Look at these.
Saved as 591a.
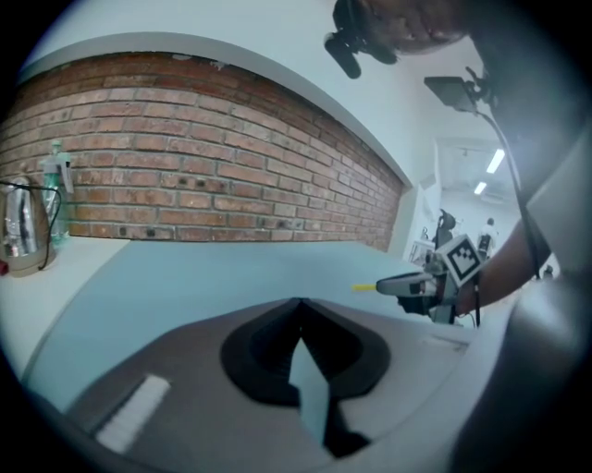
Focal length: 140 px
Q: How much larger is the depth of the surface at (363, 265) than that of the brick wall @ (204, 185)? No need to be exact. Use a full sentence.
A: Depth-wise, the surface at (363, 265) exceeds the brick wall @ (204, 185) by 13 centimeters.
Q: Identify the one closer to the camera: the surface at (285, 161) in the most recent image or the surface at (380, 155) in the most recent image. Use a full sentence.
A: The surface at (285, 161) in the most recent image and the surface at (380, 155) in the most recent image differ in depth, and the closer of them is the surface at (285, 161) in the most recent image.
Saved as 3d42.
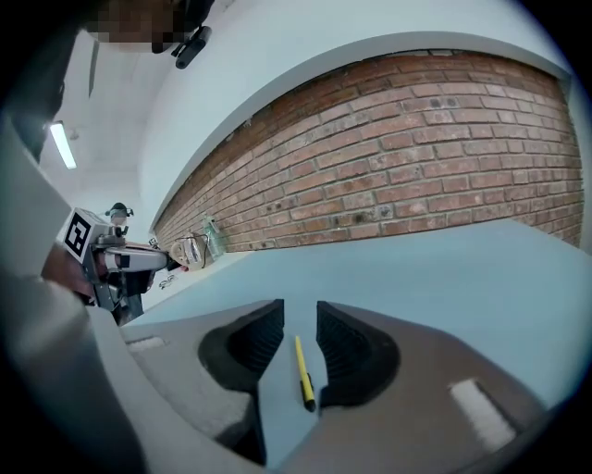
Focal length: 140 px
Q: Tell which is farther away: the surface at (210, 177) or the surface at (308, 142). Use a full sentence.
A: Seen from the camera, of the surface at (210, 177) and the surface at (308, 142) the further one is the surface at (210, 177).
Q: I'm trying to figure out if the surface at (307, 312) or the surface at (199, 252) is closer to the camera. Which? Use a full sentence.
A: Out of the surface at (307, 312) and the surface at (199, 252), closest to the camera is the surface at (307, 312).
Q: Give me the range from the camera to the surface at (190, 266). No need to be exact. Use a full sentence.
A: The camera sees the surface at (190, 266) at a depth of 66 centimeters.
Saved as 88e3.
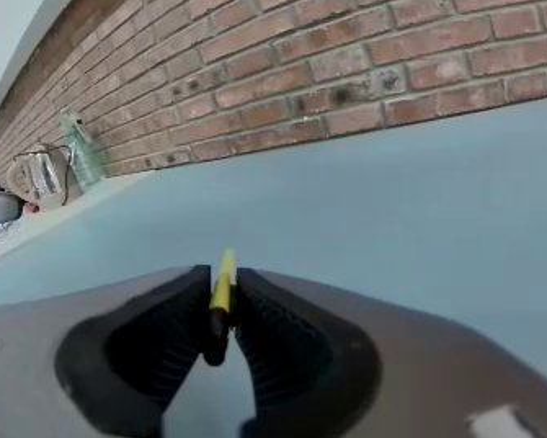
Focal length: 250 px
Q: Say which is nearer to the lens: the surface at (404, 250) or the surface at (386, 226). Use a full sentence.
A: Measured from the camera, the closer of the surface at (404, 250) and the surface at (386, 226) is the surface at (404, 250).
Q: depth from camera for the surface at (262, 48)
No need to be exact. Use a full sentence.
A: Relative to the camera, the surface at (262, 48) sits at a depth of 43 centimeters.
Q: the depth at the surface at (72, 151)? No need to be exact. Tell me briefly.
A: The depth of the surface at (72, 151) is 62 centimeters.
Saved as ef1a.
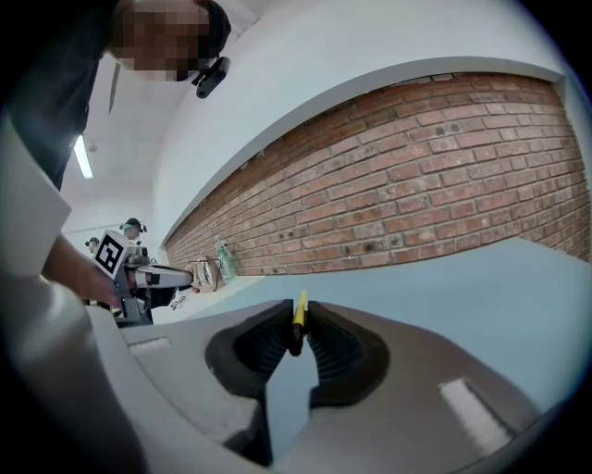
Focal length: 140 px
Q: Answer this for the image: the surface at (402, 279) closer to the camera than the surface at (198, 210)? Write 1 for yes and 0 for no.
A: 1
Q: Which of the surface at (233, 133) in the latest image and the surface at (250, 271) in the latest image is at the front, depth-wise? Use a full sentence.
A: Of the surface at (233, 133) in the latest image and the surface at (250, 271) in the latest image, nearest the camera position is the surface at (233, 133) in the latest image.
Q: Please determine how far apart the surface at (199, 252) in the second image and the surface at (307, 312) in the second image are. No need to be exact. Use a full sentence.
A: The surface at (307, 312) in the second image lies at a distance from the surface at (199, 252) in the second image of about 72 centimeters.
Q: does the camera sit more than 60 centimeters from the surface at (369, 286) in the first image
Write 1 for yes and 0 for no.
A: 0
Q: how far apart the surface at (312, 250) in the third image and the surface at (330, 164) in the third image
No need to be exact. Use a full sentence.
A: Going straight from the surface at (312, 250) in the third image to the surface at (330, 164) in the third image covers 20 centimeters.
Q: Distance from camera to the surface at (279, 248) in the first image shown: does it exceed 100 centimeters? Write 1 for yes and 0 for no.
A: 0
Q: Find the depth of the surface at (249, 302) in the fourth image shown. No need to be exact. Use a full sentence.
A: The surface at (249, 302) in the fourth image shown sits 48 centimeters from the camera.
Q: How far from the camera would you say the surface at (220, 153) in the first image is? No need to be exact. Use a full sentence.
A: From the lens, the surface at (220, 153) in the first image is about 40 centimeters away.
